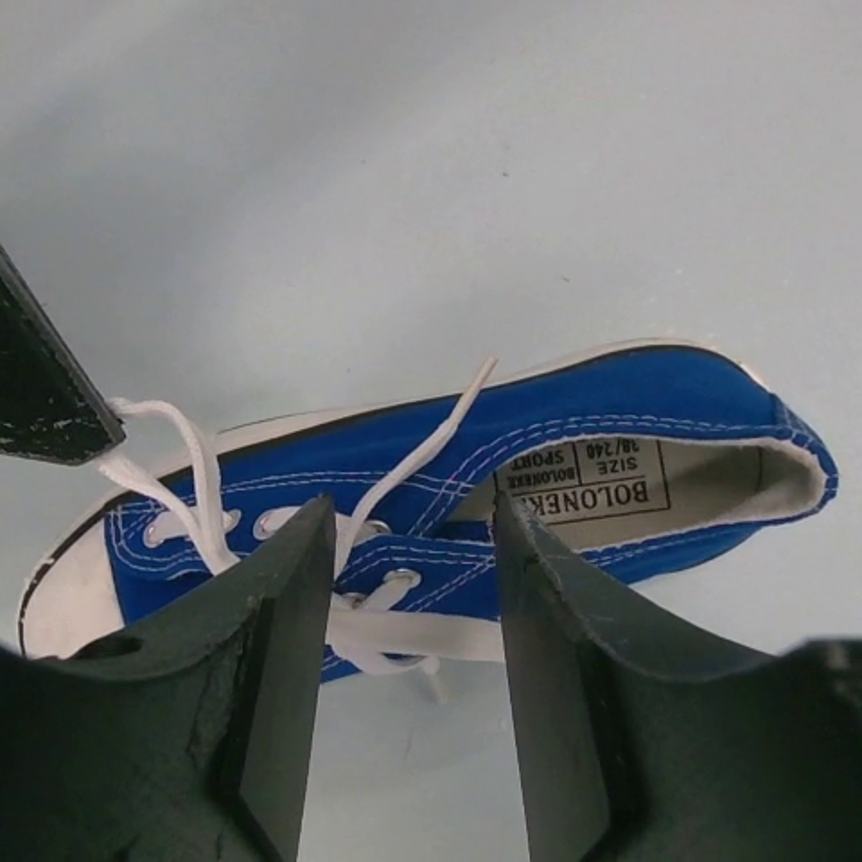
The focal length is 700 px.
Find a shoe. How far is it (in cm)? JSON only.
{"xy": [654, 435], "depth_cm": 15.4}
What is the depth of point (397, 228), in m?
0.23
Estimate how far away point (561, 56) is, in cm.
21.5
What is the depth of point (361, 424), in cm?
20.7
